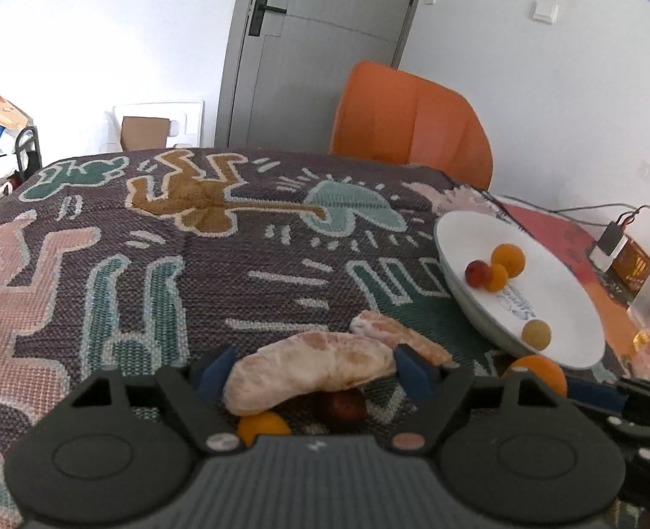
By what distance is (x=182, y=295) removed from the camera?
0.608 feet

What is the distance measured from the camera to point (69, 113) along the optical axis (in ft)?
3.431

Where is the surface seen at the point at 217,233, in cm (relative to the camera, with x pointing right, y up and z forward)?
(-8.5, 2.4, 24.0)

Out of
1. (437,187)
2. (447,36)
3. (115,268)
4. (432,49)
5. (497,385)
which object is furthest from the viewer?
(432,49)

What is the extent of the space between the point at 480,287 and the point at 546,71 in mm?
995

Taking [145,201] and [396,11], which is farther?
[396,11]

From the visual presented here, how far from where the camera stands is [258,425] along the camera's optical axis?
0.400 ft

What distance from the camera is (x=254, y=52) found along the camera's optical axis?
1226 mm

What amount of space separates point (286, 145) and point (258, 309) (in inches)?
61.52

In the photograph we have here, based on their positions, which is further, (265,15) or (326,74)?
(326,74)

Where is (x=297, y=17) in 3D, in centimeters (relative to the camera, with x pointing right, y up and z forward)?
(-12.1, 117.0, 116.0)

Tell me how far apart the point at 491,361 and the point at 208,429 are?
0.211 metres

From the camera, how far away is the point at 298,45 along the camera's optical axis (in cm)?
126.3

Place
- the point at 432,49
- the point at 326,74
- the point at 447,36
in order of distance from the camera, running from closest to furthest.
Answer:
the point at 447,36 < the point at 432,49 < the point at 326,74

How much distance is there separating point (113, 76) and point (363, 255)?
1.562m

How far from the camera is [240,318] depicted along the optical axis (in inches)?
7.31

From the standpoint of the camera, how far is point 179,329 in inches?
6.51

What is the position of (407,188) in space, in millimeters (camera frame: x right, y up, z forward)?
(108, 100, 398)

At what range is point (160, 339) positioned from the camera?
156 mm

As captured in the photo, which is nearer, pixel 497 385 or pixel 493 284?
pixel 497 385

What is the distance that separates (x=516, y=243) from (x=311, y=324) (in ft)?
0.870

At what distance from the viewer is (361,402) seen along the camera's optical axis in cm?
14.5

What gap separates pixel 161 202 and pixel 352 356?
218 millimetres
